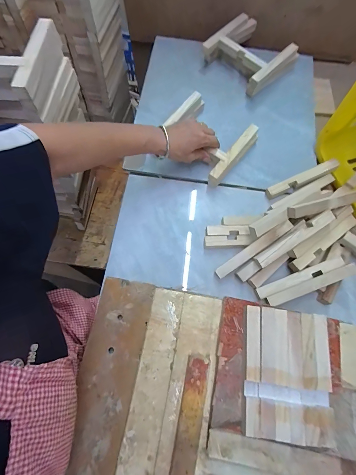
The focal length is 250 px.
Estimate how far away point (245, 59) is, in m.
0.55
